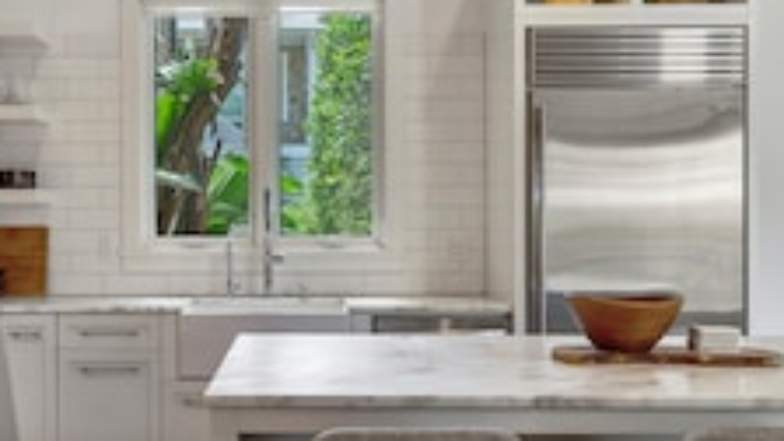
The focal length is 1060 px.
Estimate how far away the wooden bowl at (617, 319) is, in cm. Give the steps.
Edge pixels: (567, 303), (682, 302)
True span ≈ 28.9 cm
Span in the image = √((682 − 567)² + (303 − 302)²) = 115 px
Distance from the camera = focal length × true span / span in the image = 1060 × 28.9 / 115 = 266.4 cm
